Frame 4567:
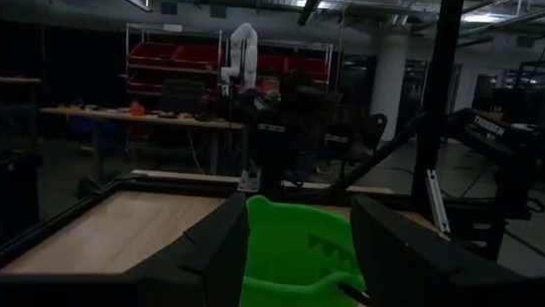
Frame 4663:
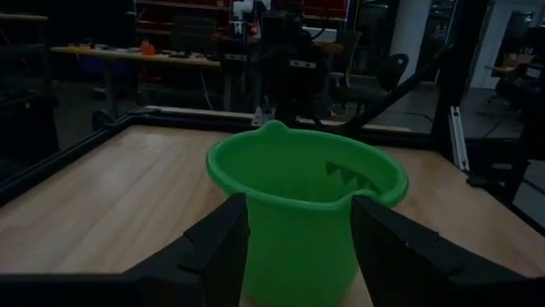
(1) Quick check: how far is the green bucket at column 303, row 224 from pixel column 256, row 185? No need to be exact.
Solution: 0.1 m
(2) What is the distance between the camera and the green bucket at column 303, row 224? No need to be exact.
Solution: 0.2 m
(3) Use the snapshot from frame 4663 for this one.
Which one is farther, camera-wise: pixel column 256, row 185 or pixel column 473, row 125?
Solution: pixel column 473, row 125
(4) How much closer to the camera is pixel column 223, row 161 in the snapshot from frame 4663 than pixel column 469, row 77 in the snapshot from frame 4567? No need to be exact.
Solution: 4.7 m
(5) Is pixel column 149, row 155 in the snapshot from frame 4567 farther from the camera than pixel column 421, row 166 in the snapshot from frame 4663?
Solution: yes
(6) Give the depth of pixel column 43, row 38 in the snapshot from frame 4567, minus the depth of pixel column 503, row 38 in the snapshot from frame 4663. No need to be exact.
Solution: -0.8 m
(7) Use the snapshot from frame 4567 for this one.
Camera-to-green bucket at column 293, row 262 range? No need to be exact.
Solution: 0.3 m
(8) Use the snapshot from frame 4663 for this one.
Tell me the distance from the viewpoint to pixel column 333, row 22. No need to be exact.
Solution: 4.6 m
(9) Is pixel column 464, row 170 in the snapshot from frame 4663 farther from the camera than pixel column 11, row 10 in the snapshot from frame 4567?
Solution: no
